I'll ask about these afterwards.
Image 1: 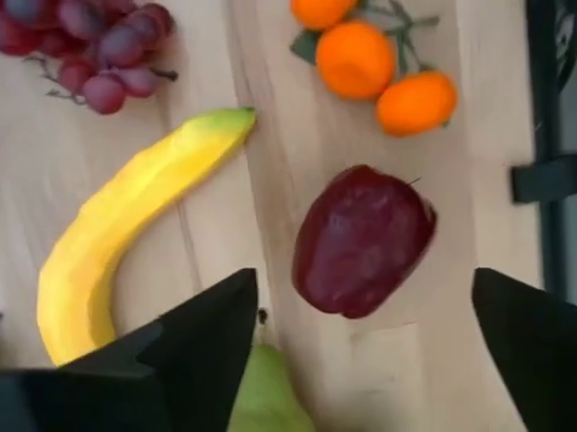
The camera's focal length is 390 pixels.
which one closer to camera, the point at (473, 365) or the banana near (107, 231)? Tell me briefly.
The banana near (107, 231) is the nearer one.
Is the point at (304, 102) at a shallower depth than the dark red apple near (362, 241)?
No.
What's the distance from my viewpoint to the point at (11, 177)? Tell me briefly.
Looks like 24.9 cm.
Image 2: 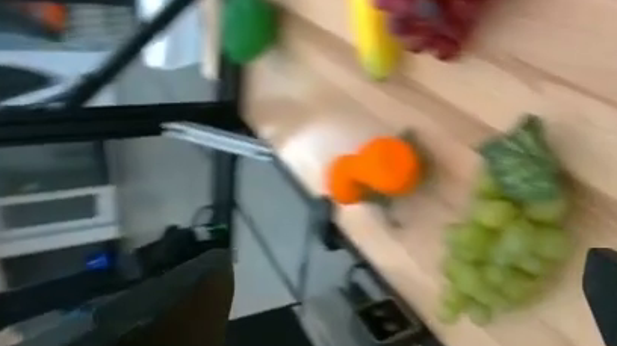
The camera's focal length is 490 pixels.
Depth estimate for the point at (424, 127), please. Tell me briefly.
I'd estimate 37.8 cm.
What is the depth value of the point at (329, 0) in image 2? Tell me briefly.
I'd say 48.2 cm.
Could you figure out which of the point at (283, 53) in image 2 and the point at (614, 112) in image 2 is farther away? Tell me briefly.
The point at (283, 53) in image 2 is farther.
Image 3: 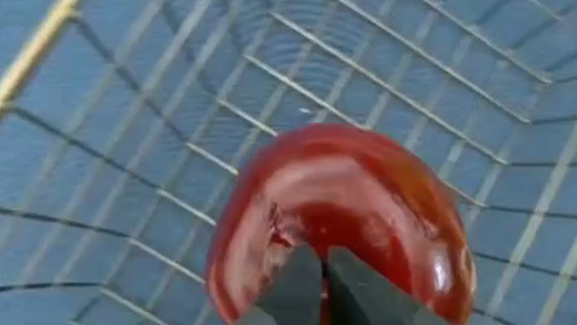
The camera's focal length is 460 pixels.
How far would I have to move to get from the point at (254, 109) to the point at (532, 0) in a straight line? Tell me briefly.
roughly 18.1 cm
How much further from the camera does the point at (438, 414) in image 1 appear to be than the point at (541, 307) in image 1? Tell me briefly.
The point at (438, 414) in image 1 is 18.9 cm farther back.
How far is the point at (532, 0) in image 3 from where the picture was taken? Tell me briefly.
I'd say 28.3 cm.
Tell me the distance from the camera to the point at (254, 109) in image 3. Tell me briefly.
Roughly 24.8 cm.
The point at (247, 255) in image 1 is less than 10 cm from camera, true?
No.
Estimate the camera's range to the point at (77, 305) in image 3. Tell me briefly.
22.2 cm, roughly.
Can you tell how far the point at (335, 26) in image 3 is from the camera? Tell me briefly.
The point at (335, 26) in image 3 sits about 26.2 cm away.
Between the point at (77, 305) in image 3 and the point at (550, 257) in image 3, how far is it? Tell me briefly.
About 26.0 cm apart.
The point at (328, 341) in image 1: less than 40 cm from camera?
Yes.
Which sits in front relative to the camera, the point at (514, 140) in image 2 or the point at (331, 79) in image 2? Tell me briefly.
Should be the point at (514, 140) in image 2.
